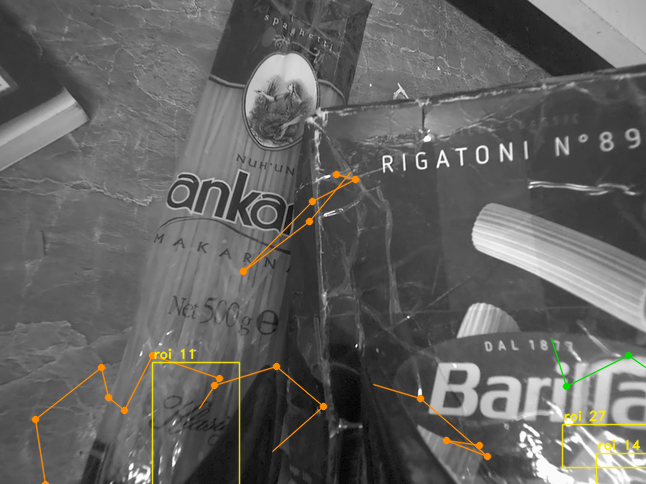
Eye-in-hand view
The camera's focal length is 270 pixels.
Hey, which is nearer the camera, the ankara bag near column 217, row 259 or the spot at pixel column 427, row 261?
The spot at pixel column 427, row 261.
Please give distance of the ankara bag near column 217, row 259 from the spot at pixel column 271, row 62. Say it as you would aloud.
Ten centimetres.
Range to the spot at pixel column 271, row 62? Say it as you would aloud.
Fourteen centimetres.
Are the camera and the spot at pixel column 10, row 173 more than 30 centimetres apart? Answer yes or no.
No.
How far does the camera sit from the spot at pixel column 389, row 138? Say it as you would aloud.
Ten centimetres.
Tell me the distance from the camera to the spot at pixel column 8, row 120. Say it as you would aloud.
Eleven centimetres.
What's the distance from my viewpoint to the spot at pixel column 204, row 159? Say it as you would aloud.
Twelve centimetres.
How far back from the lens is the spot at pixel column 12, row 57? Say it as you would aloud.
Eleven centimetres.
